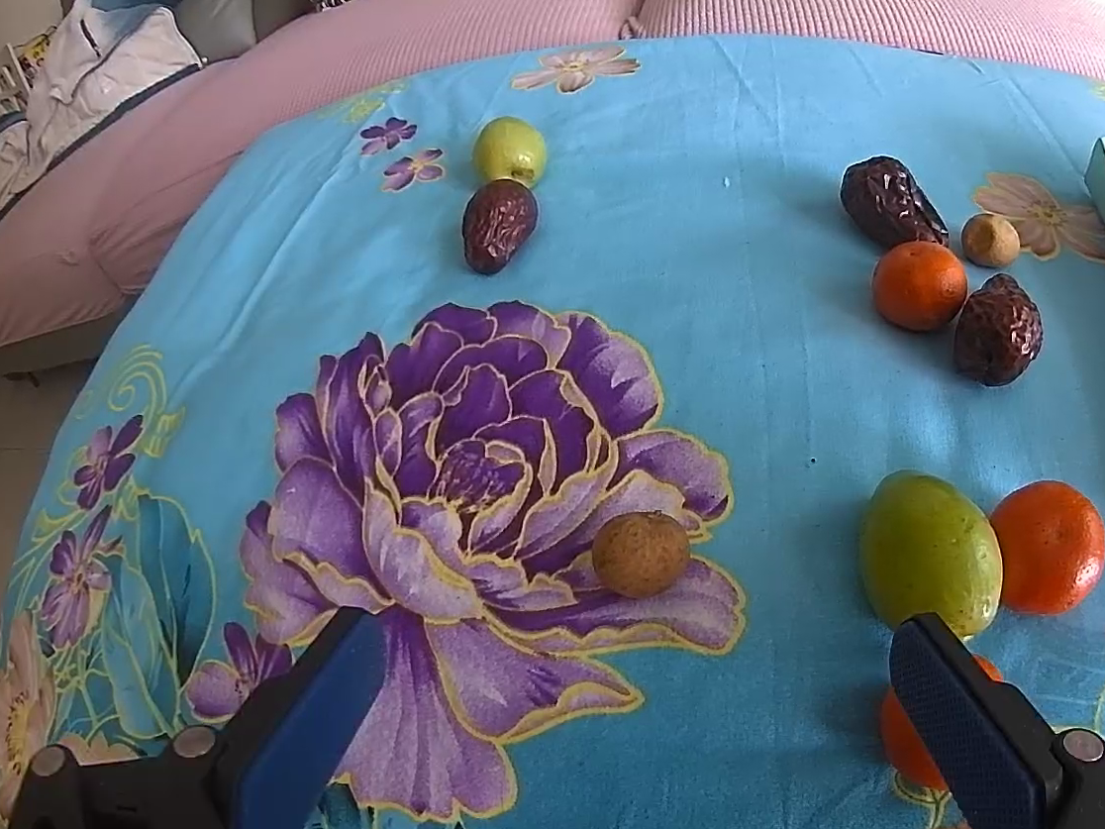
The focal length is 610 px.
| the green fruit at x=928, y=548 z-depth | 13.9 centimetres. |
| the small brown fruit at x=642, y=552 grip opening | 2.6 centimetres. |
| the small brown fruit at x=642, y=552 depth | 15.7 centimetres. |
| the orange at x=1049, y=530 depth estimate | 13.7 centimetres. |
